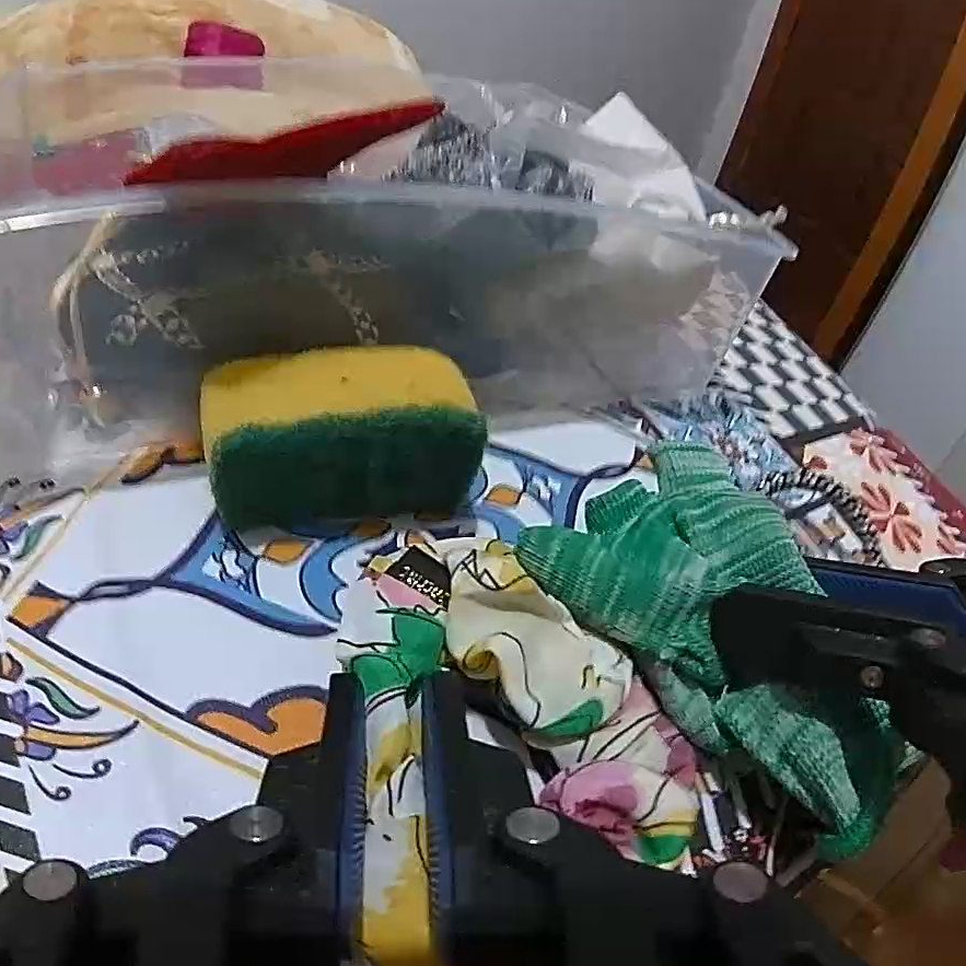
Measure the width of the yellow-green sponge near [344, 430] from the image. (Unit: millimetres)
~42 mm
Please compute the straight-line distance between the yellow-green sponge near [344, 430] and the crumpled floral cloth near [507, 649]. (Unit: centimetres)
~5.7 cm
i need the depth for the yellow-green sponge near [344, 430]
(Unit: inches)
~5.6 in
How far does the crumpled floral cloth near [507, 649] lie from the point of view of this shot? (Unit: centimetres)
~12.7 cm
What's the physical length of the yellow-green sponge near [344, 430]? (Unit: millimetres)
~63 mm
